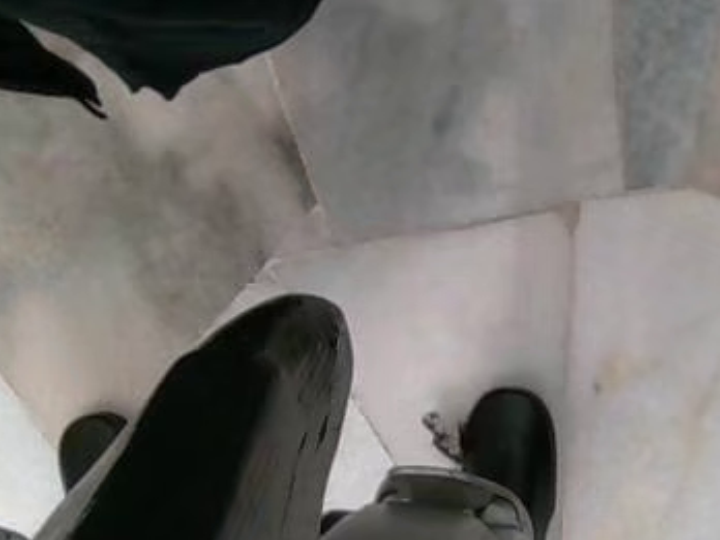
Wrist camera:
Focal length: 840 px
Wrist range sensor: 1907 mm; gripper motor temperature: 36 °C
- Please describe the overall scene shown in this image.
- The camera looks down at a floor of large, pale slabs with mottled grey and beige markings and visible joints. A dark item with an irregular edge enters from the top left, while a large dark, rounded form and smaller dark and grey parts occupy the lower portion. The image is somewhat blurry, and no people's faces are visible.
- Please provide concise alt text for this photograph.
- Dark objects and gripper parts are seen from above against a pale, stone-like tiled floor.
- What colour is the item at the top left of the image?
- The item at the top left is black.
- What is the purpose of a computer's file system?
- A file system organises how data is stored, named and retrieved on a storage device.
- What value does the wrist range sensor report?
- The wrist range sensor reports 1907 mm.
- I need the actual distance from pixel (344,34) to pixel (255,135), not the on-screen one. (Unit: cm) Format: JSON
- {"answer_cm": 10.2}
